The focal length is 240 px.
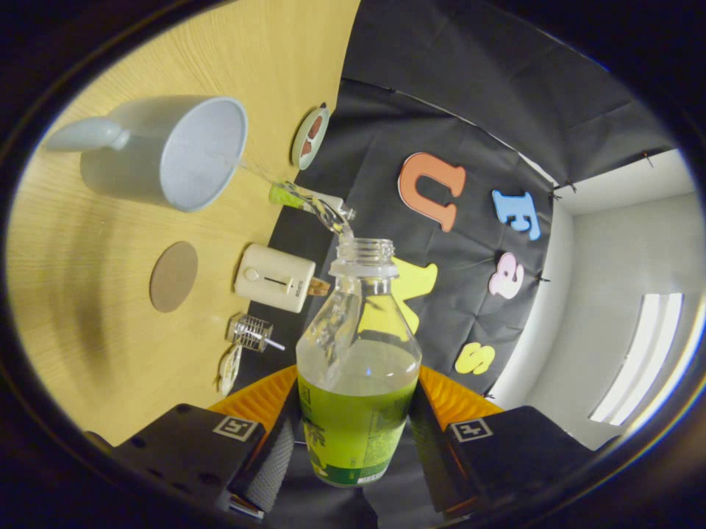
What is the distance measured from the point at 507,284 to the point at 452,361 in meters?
0.515

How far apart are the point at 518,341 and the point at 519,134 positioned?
1.260 meters

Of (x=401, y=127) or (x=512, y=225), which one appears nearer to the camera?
(x=401, y=127)

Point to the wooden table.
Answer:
[96, 294]

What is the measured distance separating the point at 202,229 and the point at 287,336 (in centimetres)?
58.4

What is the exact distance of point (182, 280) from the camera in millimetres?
319

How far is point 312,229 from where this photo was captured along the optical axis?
784 millimetres

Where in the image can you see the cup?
(176, 150)

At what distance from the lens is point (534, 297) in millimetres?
1037

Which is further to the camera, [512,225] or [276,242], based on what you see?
[512,225]

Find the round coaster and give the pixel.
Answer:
[174,276]

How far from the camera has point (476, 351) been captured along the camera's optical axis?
981mm

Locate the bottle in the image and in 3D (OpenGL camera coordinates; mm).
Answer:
(356, 368), at (1, -50, -91)

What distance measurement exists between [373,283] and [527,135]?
4.047ft

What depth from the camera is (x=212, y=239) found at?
0.388 meters

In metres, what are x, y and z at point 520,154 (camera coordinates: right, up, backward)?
(0.895, 0.693, -0.896)

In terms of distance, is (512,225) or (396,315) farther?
(512,225)

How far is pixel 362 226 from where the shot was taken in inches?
32.41

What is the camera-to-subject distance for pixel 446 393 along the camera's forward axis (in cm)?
9.3

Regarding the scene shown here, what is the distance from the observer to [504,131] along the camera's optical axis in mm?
768

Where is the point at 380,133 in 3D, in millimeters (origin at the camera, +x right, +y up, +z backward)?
(102, 580, -774)
